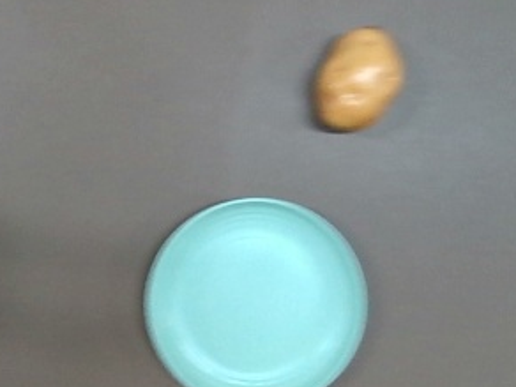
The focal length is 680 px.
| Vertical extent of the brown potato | 5 centimetres |
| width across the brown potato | 7 centimetres |
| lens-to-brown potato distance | 58 centimetres |
